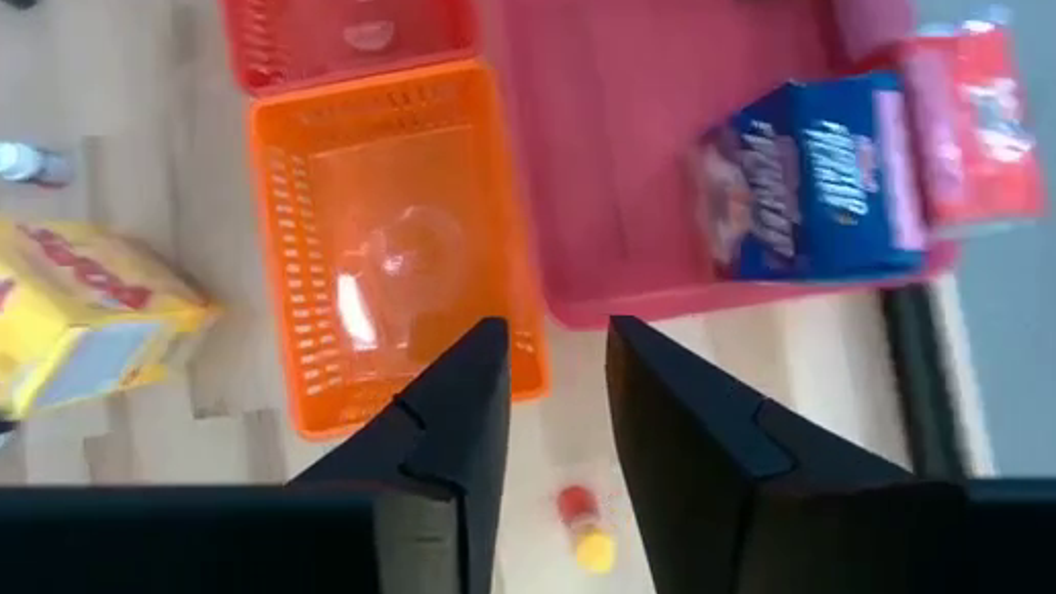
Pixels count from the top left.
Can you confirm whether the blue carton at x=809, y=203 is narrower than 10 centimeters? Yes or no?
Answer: Yes.
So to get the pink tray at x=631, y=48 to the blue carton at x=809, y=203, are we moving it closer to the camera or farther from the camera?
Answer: closer
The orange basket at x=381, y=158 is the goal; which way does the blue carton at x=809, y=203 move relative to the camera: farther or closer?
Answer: farther
